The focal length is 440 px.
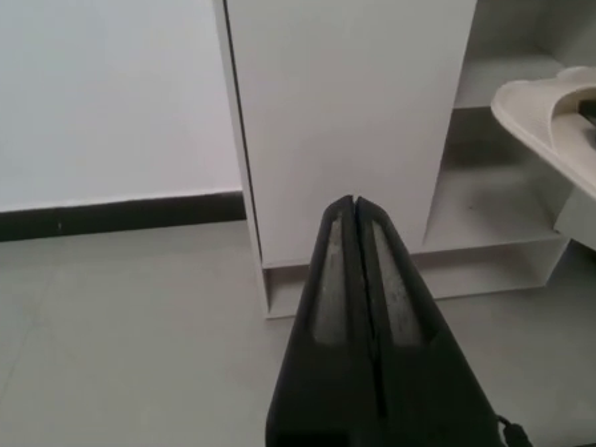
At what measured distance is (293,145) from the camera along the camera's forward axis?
1.353 ft

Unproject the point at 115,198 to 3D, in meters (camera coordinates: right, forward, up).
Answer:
(-0.282, 0.684, 0.038)

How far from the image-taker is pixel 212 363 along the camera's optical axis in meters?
0.562

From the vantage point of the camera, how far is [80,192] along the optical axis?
26.40 inches

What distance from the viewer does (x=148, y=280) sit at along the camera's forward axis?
0.650 metres

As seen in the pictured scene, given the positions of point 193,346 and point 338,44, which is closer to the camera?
point 338,44

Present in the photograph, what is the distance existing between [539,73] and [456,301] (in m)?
0.319

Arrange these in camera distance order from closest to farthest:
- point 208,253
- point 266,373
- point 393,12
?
1. point 393,12
2. point 266,373
3. point 208,253

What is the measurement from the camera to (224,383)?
0.543m

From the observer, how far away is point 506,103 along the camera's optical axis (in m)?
0.372

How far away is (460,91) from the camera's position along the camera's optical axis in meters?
0.481

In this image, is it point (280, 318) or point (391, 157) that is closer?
point (391, 157)

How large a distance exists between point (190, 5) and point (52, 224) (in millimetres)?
399

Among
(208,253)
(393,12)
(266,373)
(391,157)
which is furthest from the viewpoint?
(208,253)

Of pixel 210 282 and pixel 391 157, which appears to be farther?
pixel 210 282

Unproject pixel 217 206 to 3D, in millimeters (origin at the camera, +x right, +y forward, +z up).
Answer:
(-128, 703, 26)

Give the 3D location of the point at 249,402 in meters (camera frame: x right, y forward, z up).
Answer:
(-0.059, 0.525, -0.217)

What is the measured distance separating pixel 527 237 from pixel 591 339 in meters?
0.184

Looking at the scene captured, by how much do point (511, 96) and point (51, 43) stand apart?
525 millimetres

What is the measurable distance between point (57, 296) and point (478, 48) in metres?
0.681

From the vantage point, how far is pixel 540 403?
512mm

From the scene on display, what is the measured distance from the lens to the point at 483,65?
1.725ft

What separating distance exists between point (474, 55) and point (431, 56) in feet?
0.754
